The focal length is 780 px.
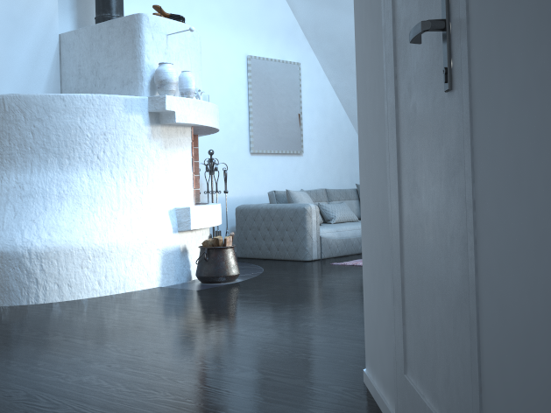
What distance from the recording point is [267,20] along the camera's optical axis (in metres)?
9.68

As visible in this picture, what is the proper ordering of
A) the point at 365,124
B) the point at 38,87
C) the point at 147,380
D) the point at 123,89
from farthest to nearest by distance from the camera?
1. the point at 38,87
2. the point at 123,89
3. the point at 147,380
4. the point at 365,124

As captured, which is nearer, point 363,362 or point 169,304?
point 363,362

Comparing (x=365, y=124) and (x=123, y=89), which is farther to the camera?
(x=123, y=89)

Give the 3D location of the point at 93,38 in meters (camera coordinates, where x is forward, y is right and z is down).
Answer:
(6.93, -1.63, -1.50)

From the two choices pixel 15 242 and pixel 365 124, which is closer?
pixel 365 124

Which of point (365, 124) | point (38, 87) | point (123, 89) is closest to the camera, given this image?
point (365, 124)

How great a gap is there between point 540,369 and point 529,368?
0.16 feet

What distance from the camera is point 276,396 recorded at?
2970 mm

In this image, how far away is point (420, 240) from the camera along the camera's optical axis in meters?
2.02

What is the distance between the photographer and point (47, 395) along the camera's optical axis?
312 centimetres

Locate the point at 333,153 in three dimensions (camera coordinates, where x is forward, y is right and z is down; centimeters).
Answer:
(1063, 79, -73)

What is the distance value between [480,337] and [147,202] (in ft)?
17.1

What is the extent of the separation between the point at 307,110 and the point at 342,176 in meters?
1.12

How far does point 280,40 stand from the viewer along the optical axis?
9.85m

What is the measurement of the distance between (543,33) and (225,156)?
8.11m

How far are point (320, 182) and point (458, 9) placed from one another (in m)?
8.90

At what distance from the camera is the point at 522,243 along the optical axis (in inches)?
47.7

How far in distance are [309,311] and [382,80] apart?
2667mm

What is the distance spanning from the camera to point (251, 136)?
30.8ft

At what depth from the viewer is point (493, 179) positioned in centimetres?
135

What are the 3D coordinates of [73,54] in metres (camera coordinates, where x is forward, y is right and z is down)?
(7.15, -1.86, -1.40)

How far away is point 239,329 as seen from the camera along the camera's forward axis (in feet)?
14.5
